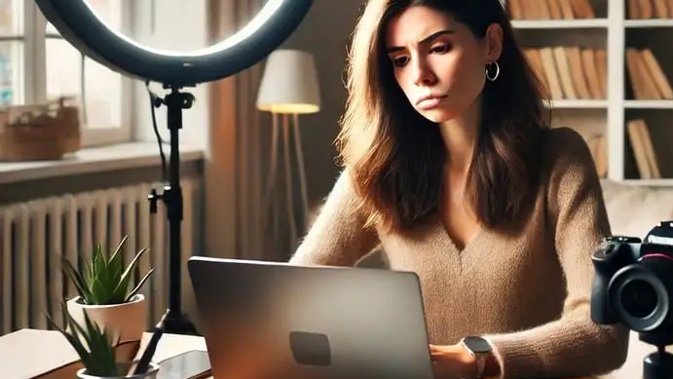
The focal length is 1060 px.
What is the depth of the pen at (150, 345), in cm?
110.4
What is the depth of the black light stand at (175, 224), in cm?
150.2
